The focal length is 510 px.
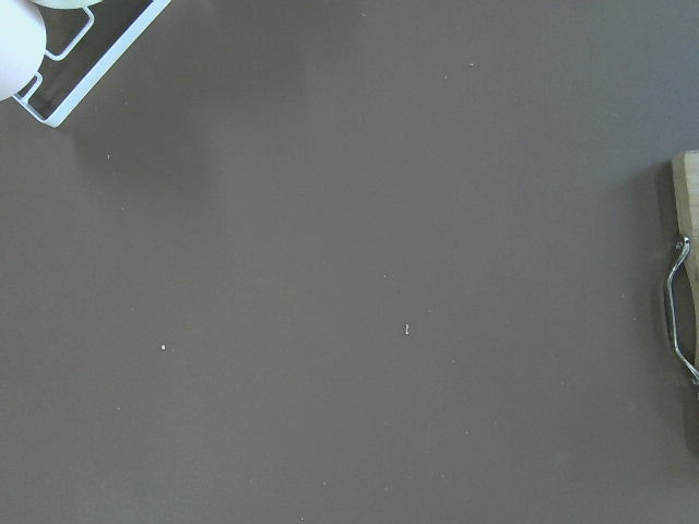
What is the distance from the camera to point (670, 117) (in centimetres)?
38.6

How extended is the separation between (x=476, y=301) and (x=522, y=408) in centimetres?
8.9

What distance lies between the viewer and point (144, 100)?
1.282ft

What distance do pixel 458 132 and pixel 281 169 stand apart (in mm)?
138

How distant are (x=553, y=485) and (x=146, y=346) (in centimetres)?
33.0

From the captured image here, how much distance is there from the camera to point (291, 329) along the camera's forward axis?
39.0 cm

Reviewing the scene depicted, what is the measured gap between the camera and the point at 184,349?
39.2 cm

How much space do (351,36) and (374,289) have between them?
0.195 m

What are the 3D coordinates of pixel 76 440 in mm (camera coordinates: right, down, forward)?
(-212, 136, 393)

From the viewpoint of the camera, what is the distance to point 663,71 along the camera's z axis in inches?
15.17

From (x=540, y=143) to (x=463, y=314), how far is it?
0.469 ft

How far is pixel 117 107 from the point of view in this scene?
39.1 cm

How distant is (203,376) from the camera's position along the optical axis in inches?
15.42

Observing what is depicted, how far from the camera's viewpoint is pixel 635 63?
15.18 inches

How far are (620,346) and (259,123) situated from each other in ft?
1.065

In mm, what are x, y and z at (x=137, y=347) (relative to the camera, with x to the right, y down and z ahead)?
(-164, 64, 392)

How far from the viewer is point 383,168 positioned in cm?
38.9

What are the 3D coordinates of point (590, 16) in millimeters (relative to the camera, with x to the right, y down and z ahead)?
(183, -189, 386)
